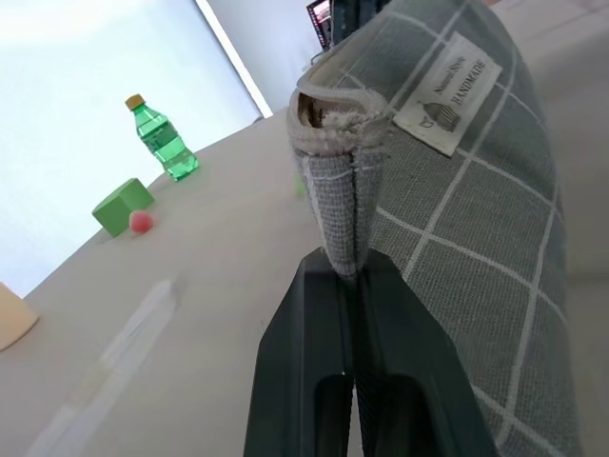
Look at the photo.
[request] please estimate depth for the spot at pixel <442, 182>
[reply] 12.7 cm
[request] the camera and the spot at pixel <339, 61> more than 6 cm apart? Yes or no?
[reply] Yes
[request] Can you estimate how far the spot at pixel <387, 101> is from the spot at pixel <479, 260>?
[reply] 6.4 cm
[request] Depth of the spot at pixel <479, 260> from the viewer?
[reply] 11.2 cm
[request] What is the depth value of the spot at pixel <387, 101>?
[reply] 13.4 cm
